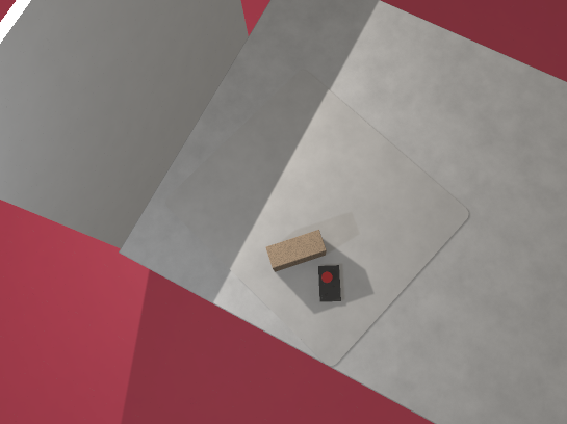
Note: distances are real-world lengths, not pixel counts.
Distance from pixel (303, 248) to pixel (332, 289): 110mm
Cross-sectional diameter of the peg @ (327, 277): 21mm
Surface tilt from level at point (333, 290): 1 deg
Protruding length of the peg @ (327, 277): 12mm
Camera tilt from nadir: 13 deg
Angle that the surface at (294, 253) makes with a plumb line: 89 deg
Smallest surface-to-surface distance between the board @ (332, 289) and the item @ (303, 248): 17mm
